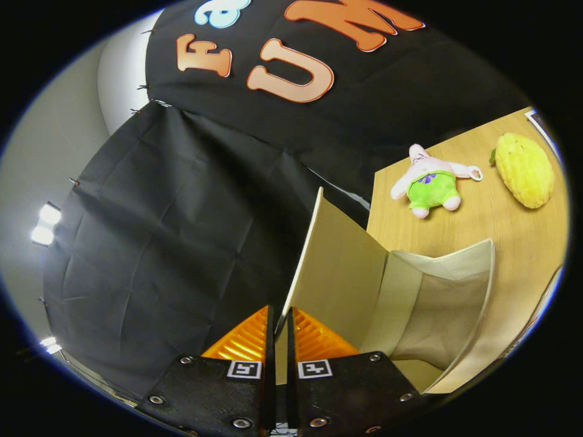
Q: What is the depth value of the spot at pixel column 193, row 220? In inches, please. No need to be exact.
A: Somewhere near 32in.
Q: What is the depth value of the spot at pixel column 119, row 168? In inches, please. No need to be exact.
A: Somewhere near 28in.
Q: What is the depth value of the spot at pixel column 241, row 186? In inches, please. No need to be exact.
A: Somewhere near 37in.
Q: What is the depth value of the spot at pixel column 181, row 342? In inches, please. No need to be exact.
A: Somewhere near 25in.
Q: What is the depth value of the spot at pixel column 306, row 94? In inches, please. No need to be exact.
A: Somewhere near 26in.
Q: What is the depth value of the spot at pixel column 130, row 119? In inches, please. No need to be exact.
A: Somewhere near 30in.
